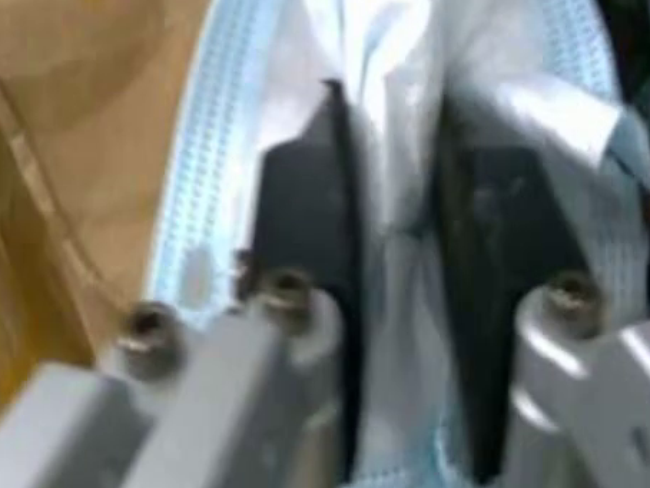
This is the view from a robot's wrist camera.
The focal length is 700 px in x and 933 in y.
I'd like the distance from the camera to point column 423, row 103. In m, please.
0.12 metres
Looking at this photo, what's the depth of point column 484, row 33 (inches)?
5 inches
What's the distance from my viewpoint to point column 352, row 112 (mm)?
119 millimetres
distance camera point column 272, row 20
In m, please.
0.14 metres
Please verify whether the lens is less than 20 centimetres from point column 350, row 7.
yes
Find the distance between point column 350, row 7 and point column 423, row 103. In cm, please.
2 centimetres
